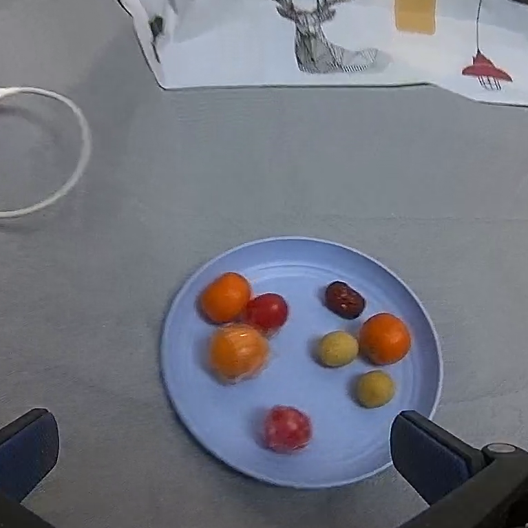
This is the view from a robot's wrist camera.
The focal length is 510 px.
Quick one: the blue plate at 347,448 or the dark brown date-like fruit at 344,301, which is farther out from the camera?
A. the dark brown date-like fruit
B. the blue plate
A
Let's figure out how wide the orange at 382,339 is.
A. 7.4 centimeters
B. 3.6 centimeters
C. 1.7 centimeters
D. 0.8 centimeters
B
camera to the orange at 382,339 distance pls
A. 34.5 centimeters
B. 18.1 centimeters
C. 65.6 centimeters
A
